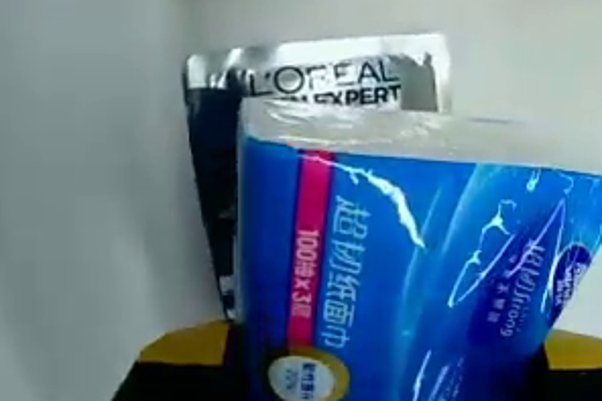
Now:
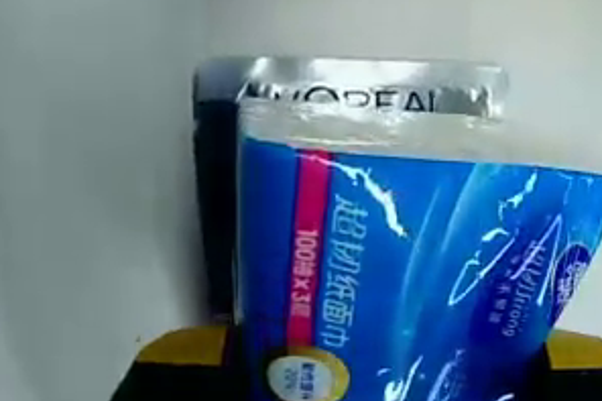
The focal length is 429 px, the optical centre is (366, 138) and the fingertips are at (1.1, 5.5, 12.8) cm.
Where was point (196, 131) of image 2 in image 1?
[189, 125]
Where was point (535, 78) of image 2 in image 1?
[478, 41]
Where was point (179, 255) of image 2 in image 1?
[179, 253]
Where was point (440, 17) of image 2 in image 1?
out of view
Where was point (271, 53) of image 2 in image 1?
[244, 44]
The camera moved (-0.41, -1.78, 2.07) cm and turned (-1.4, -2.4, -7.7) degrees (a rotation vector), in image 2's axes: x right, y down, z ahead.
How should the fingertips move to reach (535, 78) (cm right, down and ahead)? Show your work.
Match in image 1: (478, 41)
Lens distortion: small
Without the rotation = (478, 41) rotated by (1.4, 2.4, 7.7) degrees = (511, 46)
Parallax in y = 46 - 78 = -32 px
Pixels from centre = 46 - 138 = -92 px
Depth = (focal length × move down - pixels from centre × move ahead) / parallax = (429 × (-1.78) - (-92) × 2.07) / (-32) = (-763.62 - (-190.44)) / (-32) = -573.18 / (-32) = 17.9 cm
Right of the camera ≈ 7.5 cm
Down from the camera ≈ -2.7 cm
Offset = (right, down, depth) - fingertips = (7.5, -2.7, 17.9) - (1.1, 5.5, 12.8) = (6.4, -8.2, 5.1) cm
Would closing now pinch that exact spot? no
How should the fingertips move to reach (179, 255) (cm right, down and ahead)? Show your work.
Match in image 1: (179, 253)
Lens distortion: too large to triangulate
Estimated depth ≈ 14.5 cm
Right of the camera ≈ -6.9 cm
Down from the camera ≈ 4.4 cm
Offset = (right, down, depth) - fingertips = (-6.9, 4.4, 14.5) - (1.1, 5.5, 12.8) = (-8.0, -1.1, 1.7) cm
Would closing now pinch that exact spot? no
